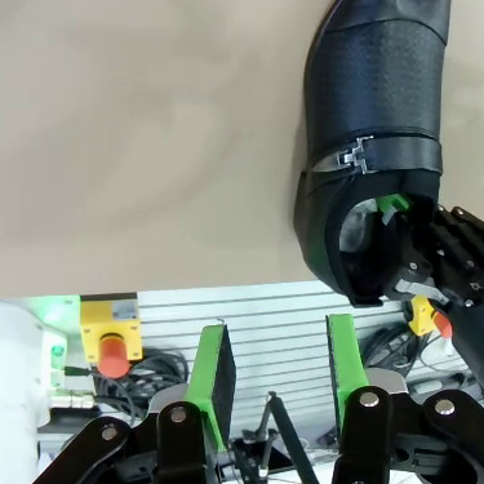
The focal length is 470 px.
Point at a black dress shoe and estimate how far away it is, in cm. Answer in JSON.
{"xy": [377, 50], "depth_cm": 28.8}
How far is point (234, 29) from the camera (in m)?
0.297
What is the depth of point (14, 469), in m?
0.377
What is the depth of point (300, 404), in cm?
85.6
